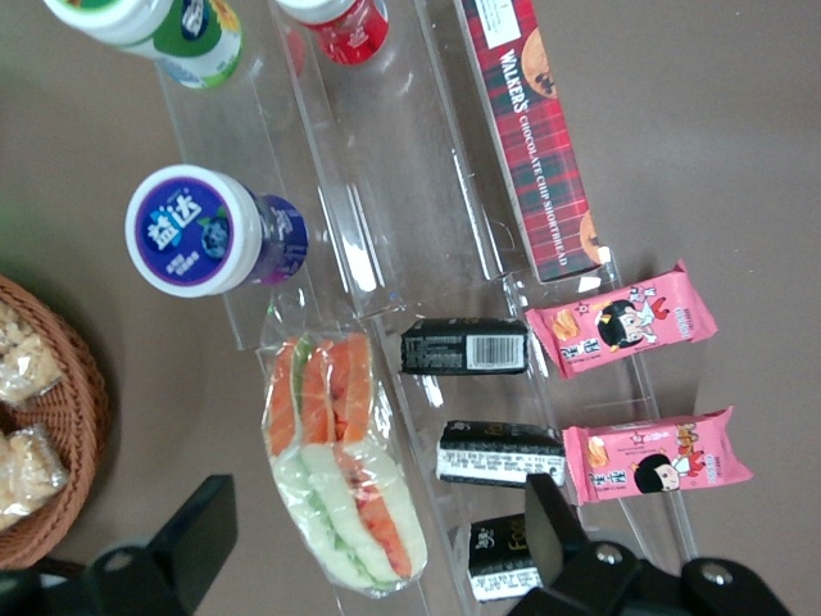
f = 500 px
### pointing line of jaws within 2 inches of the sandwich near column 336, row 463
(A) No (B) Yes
(B)

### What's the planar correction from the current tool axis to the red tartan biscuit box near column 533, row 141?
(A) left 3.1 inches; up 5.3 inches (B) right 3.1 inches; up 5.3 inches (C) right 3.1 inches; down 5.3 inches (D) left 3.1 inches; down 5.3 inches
(B)

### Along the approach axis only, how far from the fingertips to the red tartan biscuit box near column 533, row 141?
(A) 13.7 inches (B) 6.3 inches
(B)

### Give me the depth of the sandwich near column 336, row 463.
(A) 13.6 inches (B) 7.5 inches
(B)

